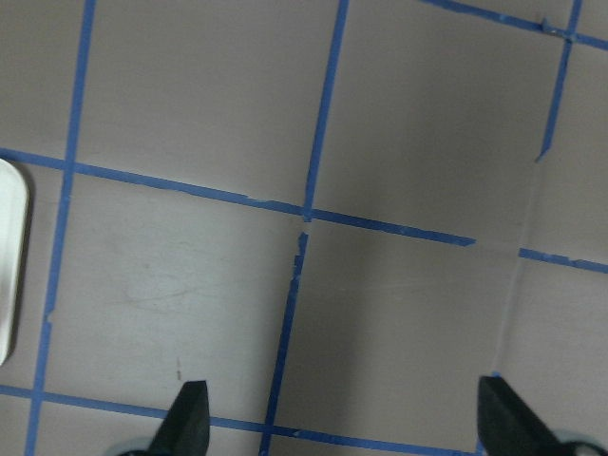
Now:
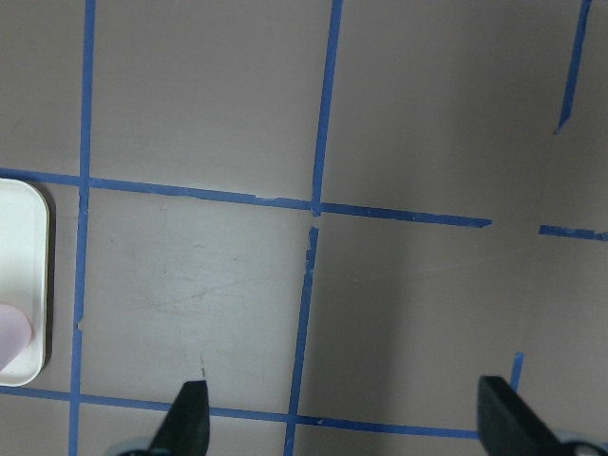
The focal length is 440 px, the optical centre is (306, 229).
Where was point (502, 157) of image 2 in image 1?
[489, 179]
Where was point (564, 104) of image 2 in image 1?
[549, 135]
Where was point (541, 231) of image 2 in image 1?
[521, 254]
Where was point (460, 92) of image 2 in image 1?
[454, 114]
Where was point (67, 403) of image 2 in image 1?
[29, 400]
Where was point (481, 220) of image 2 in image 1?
[465, 239]
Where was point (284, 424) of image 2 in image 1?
[260, 434]
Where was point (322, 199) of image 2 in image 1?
[314, 206]
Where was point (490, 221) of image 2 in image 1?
[474, 241]
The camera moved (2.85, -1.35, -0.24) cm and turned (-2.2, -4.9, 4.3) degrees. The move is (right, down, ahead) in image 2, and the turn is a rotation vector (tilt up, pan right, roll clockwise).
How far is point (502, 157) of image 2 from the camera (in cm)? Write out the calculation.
In image 1: (489, 179)
Lens distortion: small
With the camera's turn undone = (489, 179) rotated by (2.2, 4.9, -4.3) degrees = (531, 144)
Disparity in x = 531 - 502 = 29 px
Pixels from centre = 531 - 306 = 225 px
Depth = (focal length · move right - pixels from centre · move ahead) / disparity = (440 · 2.85 - 225 · (-0.24)) / 29 = (1254 - (-54)) / 29 = 1308 / 29 = 45.1 cm
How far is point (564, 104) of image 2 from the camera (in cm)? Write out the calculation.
In image 1: (549, 135)
Lens distortion: small
With the camera's turn undone = (549, 135) rotated by (2.2, 4.9, -4.3) degrees = (594, 91)
Disparity in x = 594 - 564 = 30 px
Pixels from centre = 594 - 306 = 288 px
Depth = (focal length · move right - pixels from centre · move ahead) / disparity = (440 · 2.85 - 288 · (-0.24)) / 30 = (1254 - (-69.12)) / 30 = 1323.12 / 30 = 44.1 cm
